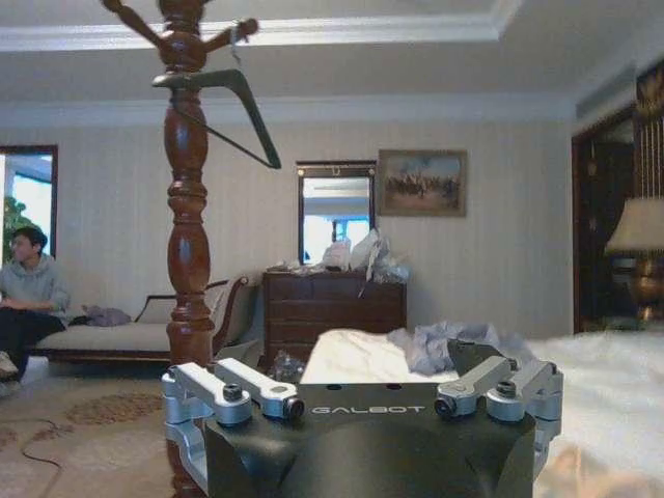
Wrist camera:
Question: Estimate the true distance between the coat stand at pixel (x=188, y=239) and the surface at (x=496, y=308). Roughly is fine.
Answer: Around 3.5 m, point to point.

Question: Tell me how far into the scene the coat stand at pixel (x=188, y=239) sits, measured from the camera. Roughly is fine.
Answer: The depth is 0.8 m.

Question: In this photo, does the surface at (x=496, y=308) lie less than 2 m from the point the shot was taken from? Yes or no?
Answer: No

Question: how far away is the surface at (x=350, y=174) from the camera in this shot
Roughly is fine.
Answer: Somewhere near 3.8 m.

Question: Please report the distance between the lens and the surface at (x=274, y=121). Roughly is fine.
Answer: The depth is 3.9 m.

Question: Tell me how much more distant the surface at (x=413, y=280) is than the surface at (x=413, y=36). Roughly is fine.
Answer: The surface at (x=413, y=280) sits 1.0 m further back.

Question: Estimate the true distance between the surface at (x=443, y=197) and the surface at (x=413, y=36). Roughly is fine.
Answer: About 1.5 m.

